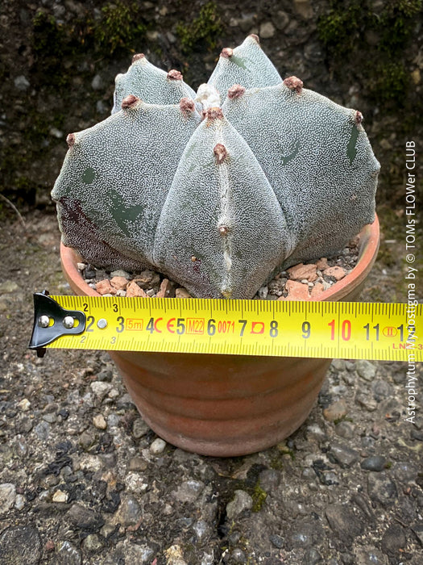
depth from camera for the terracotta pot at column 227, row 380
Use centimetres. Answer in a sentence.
Along the camera's viewing axis, the terracotta pot at column 227, row 380 is 29.4 centimetres out.
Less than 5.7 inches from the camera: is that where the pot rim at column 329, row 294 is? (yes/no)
no
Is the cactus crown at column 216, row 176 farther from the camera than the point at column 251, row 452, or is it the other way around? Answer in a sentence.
Comparing the point at column 251, row 452 and the cactus crown at column 216, row 176, the more distant object is the point at column 251, row 452.
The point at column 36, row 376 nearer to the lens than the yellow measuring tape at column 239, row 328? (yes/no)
no
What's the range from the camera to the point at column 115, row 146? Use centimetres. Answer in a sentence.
The point at column 115, row 146 has a depth from the camera of 27.6 centimetres.
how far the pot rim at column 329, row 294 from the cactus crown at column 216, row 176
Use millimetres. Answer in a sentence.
The distance from the pot rim at column 329, row 294 to the cactus crown at column 216, row 176 is 57 millimetres.
